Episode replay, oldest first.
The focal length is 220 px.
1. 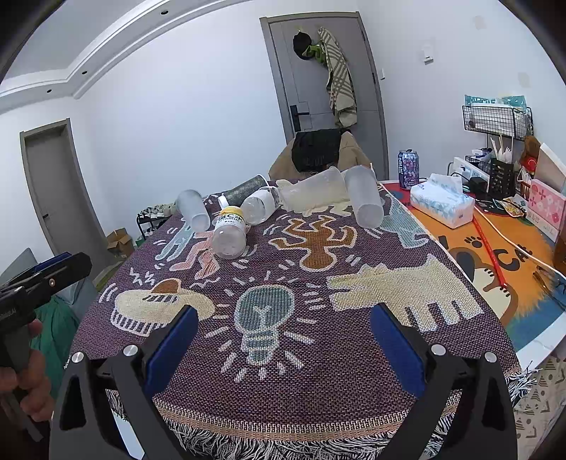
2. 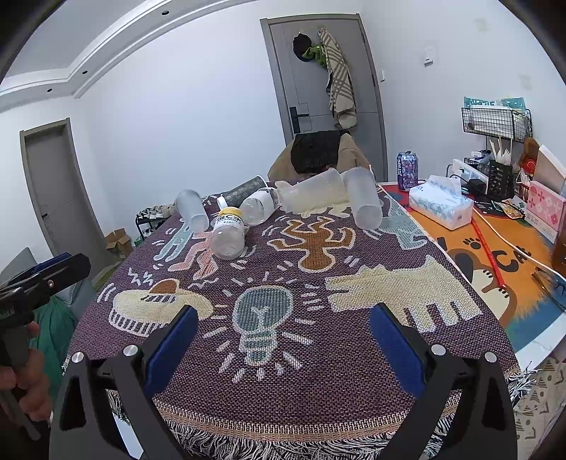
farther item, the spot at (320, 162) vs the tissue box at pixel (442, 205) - The spot at (320, 162).
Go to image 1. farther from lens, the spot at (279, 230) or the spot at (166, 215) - The spot at (166, 215).
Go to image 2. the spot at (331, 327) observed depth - 22.8 centimeters.
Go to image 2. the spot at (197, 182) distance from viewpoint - 194.3 centimeters.
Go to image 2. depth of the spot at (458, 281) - 21.7 centimeters.
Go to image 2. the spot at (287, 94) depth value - 152.8 centimeters.
